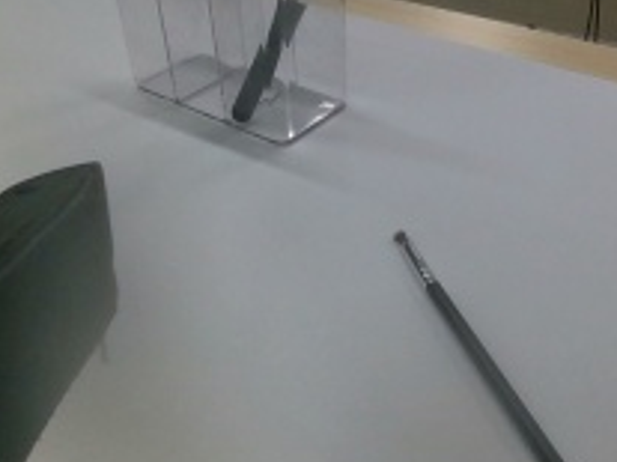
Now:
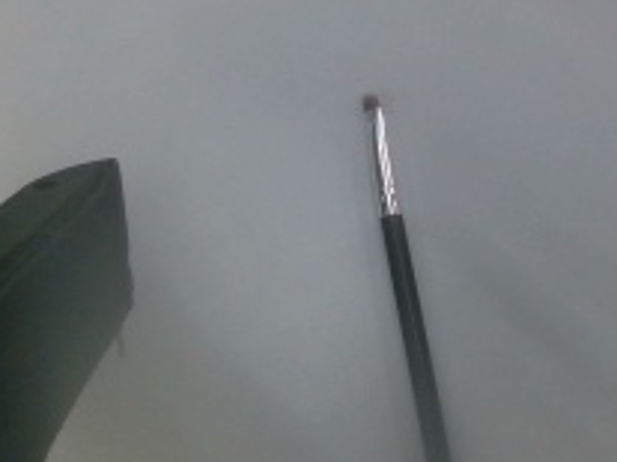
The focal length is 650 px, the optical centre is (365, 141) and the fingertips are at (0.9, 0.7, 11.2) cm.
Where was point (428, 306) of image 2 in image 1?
[474, 327]
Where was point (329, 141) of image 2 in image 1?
[377, 258]
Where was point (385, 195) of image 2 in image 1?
[425, 275]
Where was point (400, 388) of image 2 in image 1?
[467, 379]
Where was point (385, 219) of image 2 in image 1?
[428, 286]
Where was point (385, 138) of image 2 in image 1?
[416, 247]
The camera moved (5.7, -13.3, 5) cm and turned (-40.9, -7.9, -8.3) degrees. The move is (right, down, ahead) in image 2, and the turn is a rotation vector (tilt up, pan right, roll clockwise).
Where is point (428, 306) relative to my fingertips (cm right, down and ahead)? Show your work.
Match in image 1: (474, 327)
Lens distortion: small
With the camera's turn undone = (474, 327) rotated by (40.9, 7.9, 8.3) degrees = (587, -138)
Shift in y = -138 - 306 = -444 px
Pixels from centre = -138 - 141 = -279 px
Depth = (focal length · move down - pixels from centre · move ahead) / shift = (650 · (-13.3) - (-279) · 5) / (-444) = (-8645 - (-1395)) / (-444) = -7250 / (-444) = 16.3 cm
Right of the camera = (x - centre x) · depth / focal length = (428 - 365) · 16.3 / 650 = 1.6 cm
Down from the camera = (y - centre y) · depth / focal length = (306 - 141) · 16.3 / 650 = 4.1 cm
From the fingertips = (right, down, depth) - fingertips = (1.6, 4.1, 16.3) - (0.9, 0.7, 11.2) = (0.7, 3.4, 5.1) cm
Between the fingers? no
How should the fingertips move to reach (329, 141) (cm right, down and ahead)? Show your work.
Match in image 1: (377, 258)
Lens distortion: small
With the camera's turn undone = (377, 258) rotated by (40.9, 7.9, 8.3) degrees = (499, -237)
Shift in y = -237 - 141 = -378 px
Pixels from centre = -237 - 141 = -378 px
Depth = (focal length · move down - pixels from centre · move ahead) / shift = (650 · (-13.3) - (-378) · 5) / (-378) = (-8645 - (-1890)) / (-378) = -6755 / (-378) = 17.9 cm
Right of the camera = (x - centre x) · depth / focal length = (329 - 365) · 17.9 / 650 = -1.0 cm
Down from the camera = (y - centre y) · depth / focal length = (141 - 141) · 17.9 / 650 = 0.0 cm
From the fingertips = (right, down, depth) - fingertips = (-1.0, 0.0, 17.9) - (0.9, 0.7, 11.2) = (-1.9, -0.7, 6.7) cm
Between the fingers? no
